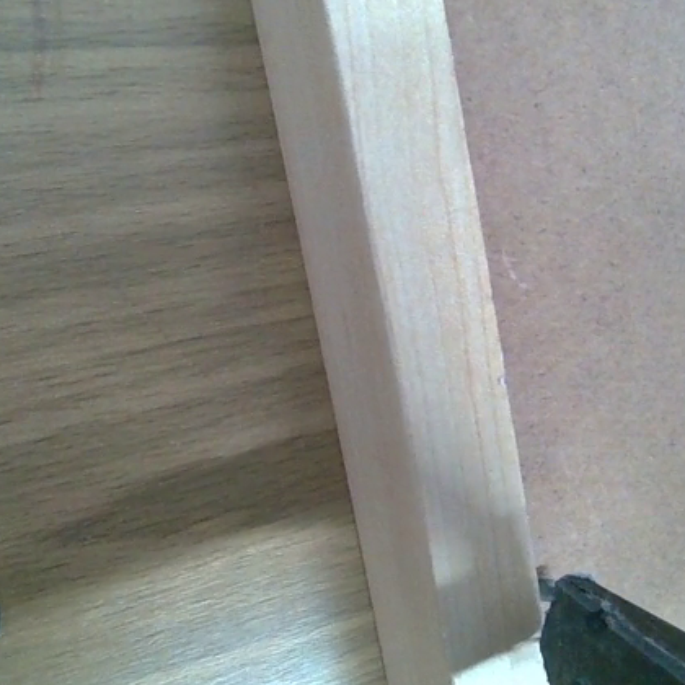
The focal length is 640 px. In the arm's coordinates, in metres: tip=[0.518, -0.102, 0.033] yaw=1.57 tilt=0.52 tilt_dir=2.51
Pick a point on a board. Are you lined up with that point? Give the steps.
Board: at (625, 238)
Going straight down, the gripper lands at: (239, 588)
Error right in the image ≈ 0.075 m
Error up in the image ≈ 0.061 m
Image right, in the arm's axes = (cos(yaw), sin(yaw)) = (cos(1.57), sin(1.57)) = (0.001, 1.000)
Image up, in the arm's axes = (-sin(yaw), cos(yaw)) = (-1.000, 0.001)
Move = error right × image right + error up × image up = 0.075 × (0.001, 1.000) + 0.061 × (-1.000, 0.001) = (-0.061, 0.075) m
Target = tip + move = (0.518, -0.102) + (-0.061, 0.075) = (0.457, -0.027) m
Distance to move = √((-0.061)² + 0.075²) = 0.097 m
Lined up (within 0.02 m)? 0.097 ≥ 0.02, so no
